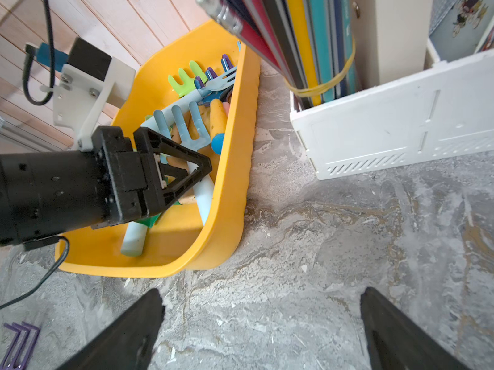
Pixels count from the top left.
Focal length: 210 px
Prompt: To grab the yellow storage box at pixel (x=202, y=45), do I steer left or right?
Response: Left for the yellow storage box at pixel (x=202, y=45).

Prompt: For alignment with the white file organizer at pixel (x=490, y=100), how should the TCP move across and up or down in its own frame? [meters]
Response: It's 0.132 m to the right and 0.074 m up in the gripper's frame.

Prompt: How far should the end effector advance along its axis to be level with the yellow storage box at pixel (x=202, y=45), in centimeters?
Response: Around 33.0 cm to go.

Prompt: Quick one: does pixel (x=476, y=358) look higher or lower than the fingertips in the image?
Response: Pixel (x=476, y=358) is lower in the image.

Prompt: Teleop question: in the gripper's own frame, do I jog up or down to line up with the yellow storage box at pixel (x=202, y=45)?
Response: To aim directly at the yellow storage box at pixel (x=202, y=45), the end effector must shift, in its own frame, up.

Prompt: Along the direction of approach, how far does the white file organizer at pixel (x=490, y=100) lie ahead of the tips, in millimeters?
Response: I'd say 67 mm.

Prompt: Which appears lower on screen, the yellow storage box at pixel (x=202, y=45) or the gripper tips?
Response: The gripper tips are lower in the shot.

